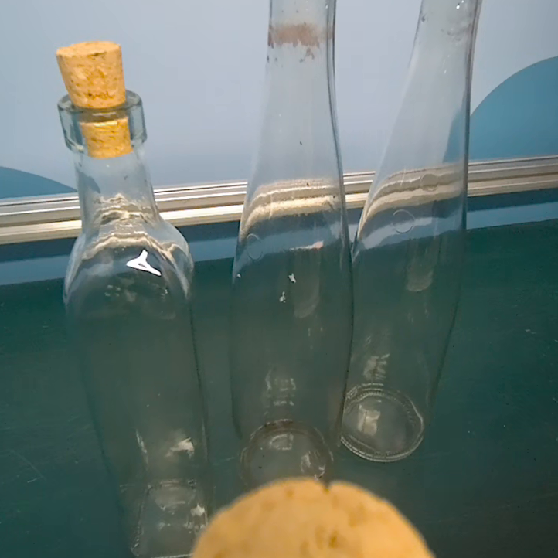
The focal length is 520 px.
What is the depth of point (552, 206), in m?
0.689
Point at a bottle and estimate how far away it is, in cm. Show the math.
Pixel: (130, 267)
Edge pixels: (65, 305), (191, 295)
Size in the image = sqrt((191 - 65)^2 + (305 - 295)^2) = 126 px
Physical size: about 5.1 cm
Depth = focal length * physical size / size in the image = 520 * 5.1 / 126 = 21.0 cm
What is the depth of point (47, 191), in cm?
51.3
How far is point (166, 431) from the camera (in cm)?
25.5
